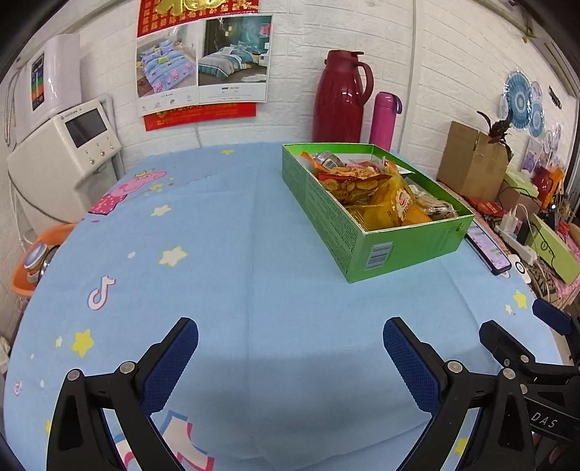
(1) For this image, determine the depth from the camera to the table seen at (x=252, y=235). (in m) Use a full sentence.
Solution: Relative to the camera, the table seen at (x=252, y=235) sits at a depth of 0.299 m.
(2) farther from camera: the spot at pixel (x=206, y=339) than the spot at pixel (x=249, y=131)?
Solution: no
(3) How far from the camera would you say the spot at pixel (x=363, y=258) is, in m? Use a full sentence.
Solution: The image puts the spot at pixel (x=363, y=258) at a depth of 0.215 m.
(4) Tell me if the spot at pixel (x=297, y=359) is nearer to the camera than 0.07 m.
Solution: no
